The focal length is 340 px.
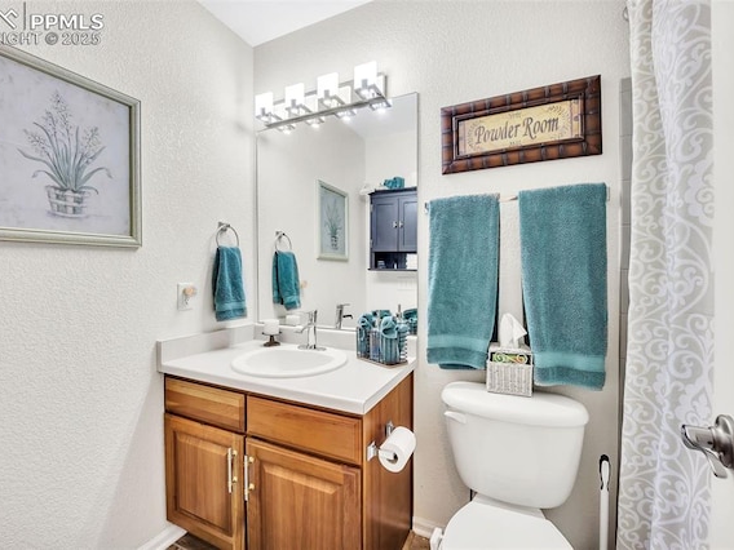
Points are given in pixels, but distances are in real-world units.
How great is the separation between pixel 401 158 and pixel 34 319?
1498 mm

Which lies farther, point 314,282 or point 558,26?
point 314,282

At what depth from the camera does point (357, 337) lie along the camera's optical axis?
1.52 metres

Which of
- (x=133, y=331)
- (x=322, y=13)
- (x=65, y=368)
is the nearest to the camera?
(x=65, y=368)

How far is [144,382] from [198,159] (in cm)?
104

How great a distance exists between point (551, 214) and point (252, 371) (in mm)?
1260

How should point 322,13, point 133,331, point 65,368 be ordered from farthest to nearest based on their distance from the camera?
point 322,13
point 133,331
point 65,368

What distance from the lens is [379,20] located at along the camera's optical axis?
160 centimetres

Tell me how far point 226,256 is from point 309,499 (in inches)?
44.4

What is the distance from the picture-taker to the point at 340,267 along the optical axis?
5.67 ft

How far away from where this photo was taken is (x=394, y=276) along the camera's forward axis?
1.59 metres

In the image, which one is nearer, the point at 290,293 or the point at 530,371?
the point at 530,371

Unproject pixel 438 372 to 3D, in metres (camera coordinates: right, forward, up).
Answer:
(0.31, 1.49, -0.43)

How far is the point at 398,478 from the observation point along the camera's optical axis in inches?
54.5

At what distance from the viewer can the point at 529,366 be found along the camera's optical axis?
1.26m

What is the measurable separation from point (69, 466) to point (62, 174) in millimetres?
1008

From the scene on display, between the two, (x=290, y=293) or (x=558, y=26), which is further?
(x=290, y=293)

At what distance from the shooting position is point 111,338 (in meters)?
1.25

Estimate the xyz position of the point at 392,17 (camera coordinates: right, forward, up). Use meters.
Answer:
(0.11, 1.57, 1.20)

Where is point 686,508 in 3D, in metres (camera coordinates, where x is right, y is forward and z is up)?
(0.72, 0.79, -0.53)

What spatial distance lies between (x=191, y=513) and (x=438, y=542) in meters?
1.01

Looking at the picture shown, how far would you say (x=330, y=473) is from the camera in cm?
108

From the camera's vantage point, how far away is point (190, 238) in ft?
5.12
